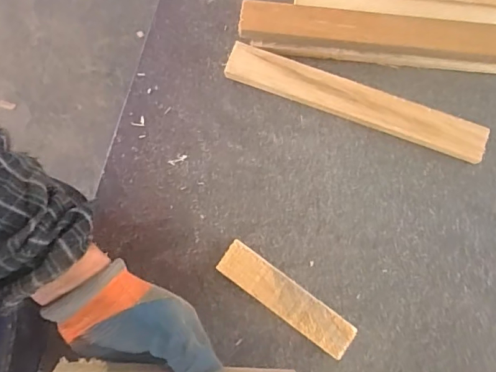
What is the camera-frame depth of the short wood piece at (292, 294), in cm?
46.1
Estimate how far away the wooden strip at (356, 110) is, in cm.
50.1
